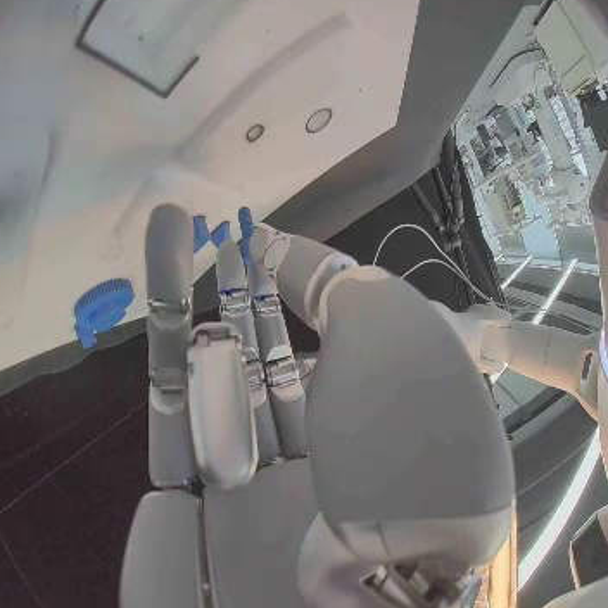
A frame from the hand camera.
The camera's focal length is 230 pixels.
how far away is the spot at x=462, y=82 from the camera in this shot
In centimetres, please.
Maybe 18.7 cm.
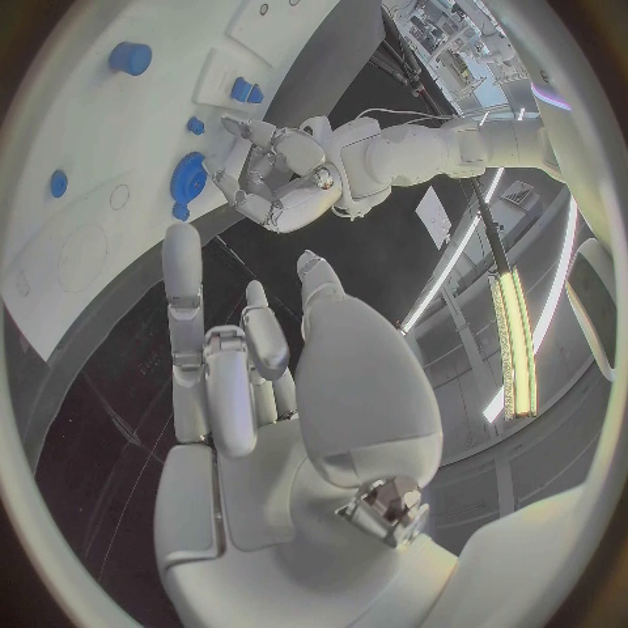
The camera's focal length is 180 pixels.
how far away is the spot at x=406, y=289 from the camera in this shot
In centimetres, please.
Maybe 104.1 cm.
